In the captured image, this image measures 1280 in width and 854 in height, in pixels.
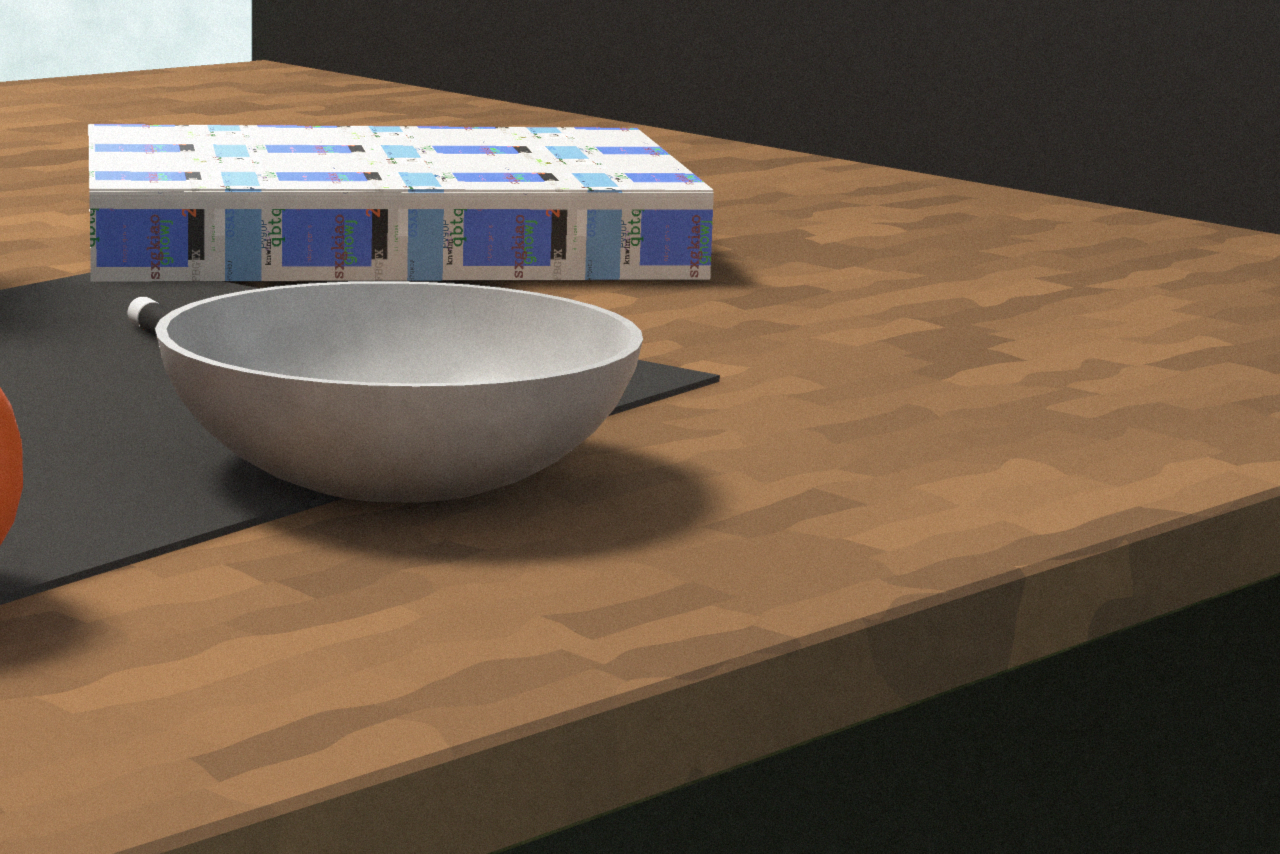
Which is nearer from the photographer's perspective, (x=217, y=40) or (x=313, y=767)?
(x=313, y=767)

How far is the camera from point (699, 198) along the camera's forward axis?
3.520 feet

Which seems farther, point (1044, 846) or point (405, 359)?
point (1044, 846)

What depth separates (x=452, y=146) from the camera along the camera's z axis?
1155 mm

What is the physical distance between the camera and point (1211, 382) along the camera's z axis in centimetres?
95.2

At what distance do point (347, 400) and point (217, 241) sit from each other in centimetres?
33.3

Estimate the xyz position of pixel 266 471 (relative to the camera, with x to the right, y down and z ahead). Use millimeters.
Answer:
(-100, 12, 770)

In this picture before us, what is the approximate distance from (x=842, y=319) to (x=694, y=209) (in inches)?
3.16

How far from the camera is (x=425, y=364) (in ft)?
2.772

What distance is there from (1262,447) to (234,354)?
1.014ft

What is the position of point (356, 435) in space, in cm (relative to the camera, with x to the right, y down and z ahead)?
(-7.2, 0.2, 73.1)

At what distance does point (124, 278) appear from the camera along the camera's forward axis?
104.1 cm

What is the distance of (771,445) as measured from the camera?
852 millimetres

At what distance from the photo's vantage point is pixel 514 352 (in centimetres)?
84.0

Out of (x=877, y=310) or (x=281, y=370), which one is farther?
(x=877, y=310)

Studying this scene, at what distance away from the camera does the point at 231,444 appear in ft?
2.490

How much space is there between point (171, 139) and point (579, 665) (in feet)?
1.809
